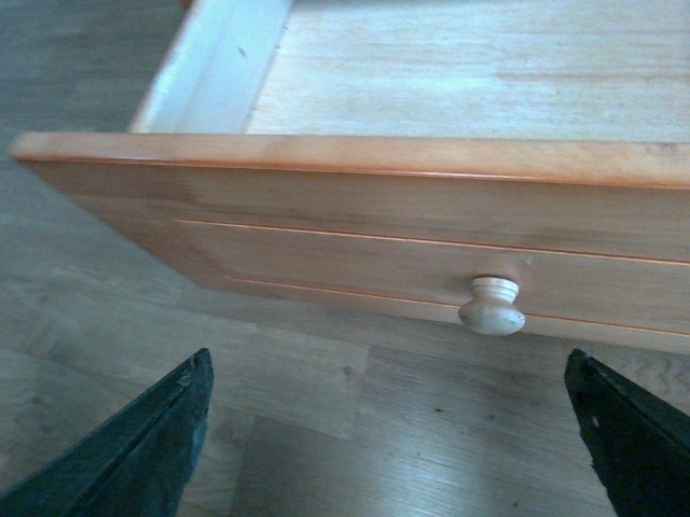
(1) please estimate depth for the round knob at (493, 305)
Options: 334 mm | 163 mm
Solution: 163 mm
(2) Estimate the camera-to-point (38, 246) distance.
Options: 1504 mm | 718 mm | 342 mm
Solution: 718 mm
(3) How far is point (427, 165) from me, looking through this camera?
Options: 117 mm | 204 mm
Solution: 117 mm
